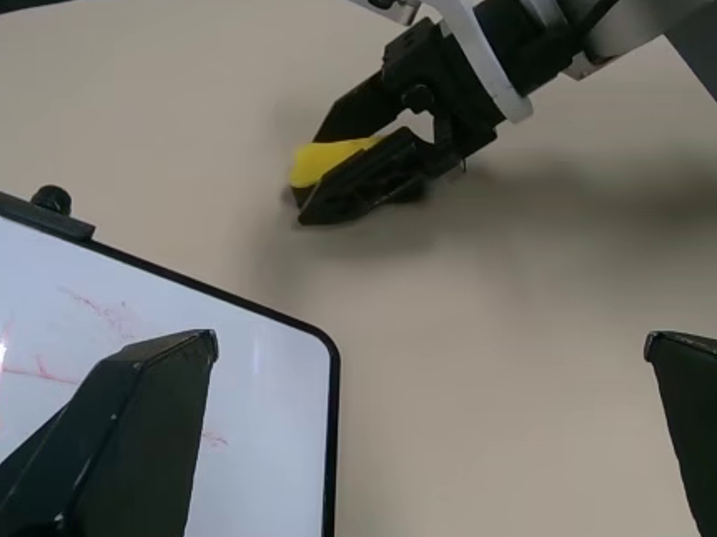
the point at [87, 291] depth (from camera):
22.4 cm
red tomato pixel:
can't see any red tomato
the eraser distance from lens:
35.3 cm
